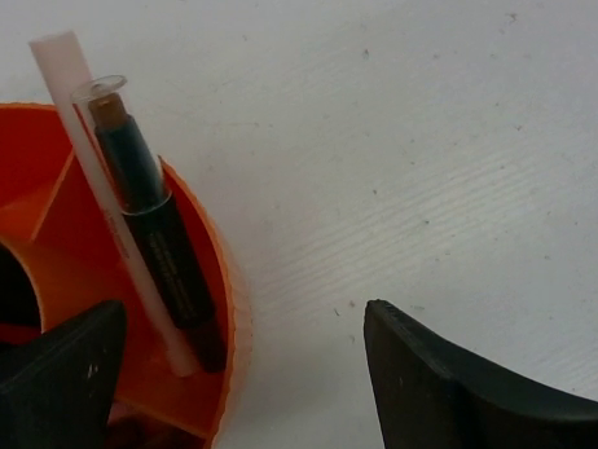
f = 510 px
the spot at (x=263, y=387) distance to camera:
0.228 metres
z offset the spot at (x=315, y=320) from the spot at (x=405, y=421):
0.127 metres
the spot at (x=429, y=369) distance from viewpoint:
0.093 metres
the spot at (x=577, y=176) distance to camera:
0.247 metres
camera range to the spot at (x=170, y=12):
0.269 metres
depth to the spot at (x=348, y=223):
0.244 metres
